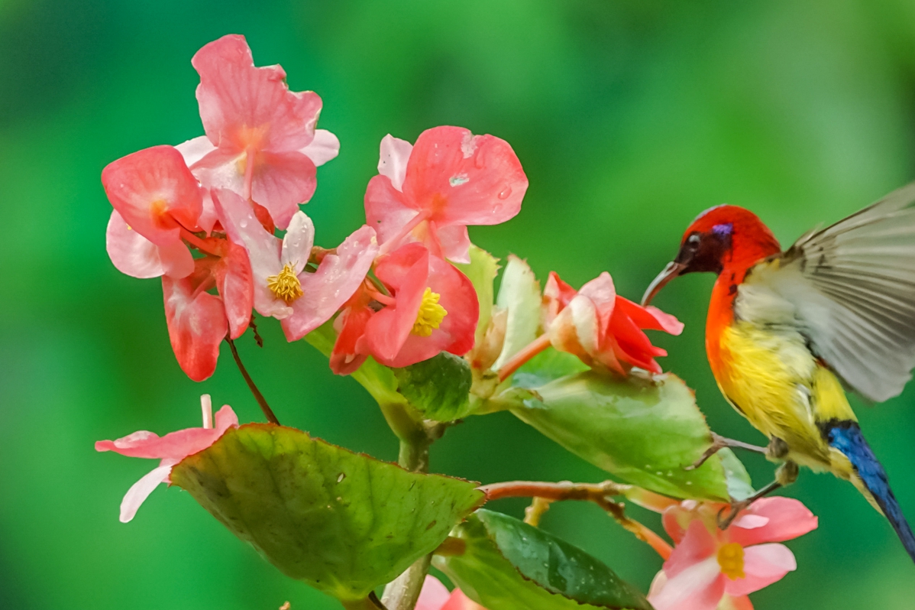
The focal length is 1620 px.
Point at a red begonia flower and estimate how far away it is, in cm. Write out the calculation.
Position in the image: (256, 131)
Opposite edges: (211, 43), (295, 212)
Span in the image = √((295 − 211)² + (212 − 43)²) = 189 px
True span ≈ 4.2 cm
Depth = focal length × true span ÷ span in the image = 1620 × 4.2 ÷ 189 = 36.0 cm
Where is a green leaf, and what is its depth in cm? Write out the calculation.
Position in the image: (324, 505)
Opposite edges: (173, 471), (445, 534)
Span in the image = √((445 − 173)² + (534 − 471)²) = 279 px
True span ≈ 6.1 cm
Depth = focal length × true span ÷ span in the image = 1620 × 6.1 ÷ 279 = 35.4 cm
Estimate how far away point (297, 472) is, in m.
0.35
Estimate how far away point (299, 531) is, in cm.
35.4
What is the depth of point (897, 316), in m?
0.50
